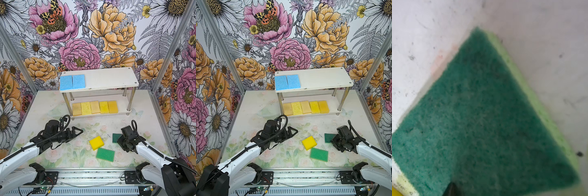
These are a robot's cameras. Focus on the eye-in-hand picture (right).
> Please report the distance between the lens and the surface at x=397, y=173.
0.145 metres
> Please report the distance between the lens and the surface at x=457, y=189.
0.090 metres
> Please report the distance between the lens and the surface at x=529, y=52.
0.067 metres
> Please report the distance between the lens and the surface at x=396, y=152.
0.120 metres
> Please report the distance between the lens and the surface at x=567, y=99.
0.066 metres
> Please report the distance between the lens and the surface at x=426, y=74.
0.092 metres
